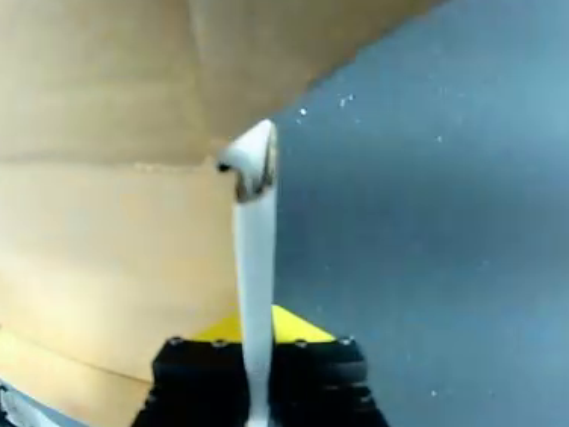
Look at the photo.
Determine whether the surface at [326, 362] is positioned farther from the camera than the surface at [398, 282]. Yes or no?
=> No
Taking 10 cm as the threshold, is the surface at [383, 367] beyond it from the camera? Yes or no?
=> Yes
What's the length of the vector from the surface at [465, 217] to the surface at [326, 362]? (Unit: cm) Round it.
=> Just about 9 cm.
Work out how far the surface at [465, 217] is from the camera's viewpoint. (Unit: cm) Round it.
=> It's roughly 12 cm from the lens.
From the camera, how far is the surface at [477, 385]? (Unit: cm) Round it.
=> Close to 12 cm.
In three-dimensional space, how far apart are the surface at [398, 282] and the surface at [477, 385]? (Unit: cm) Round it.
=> It comes to 8 cm.
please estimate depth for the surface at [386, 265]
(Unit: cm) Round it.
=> 13 cm from the camera.
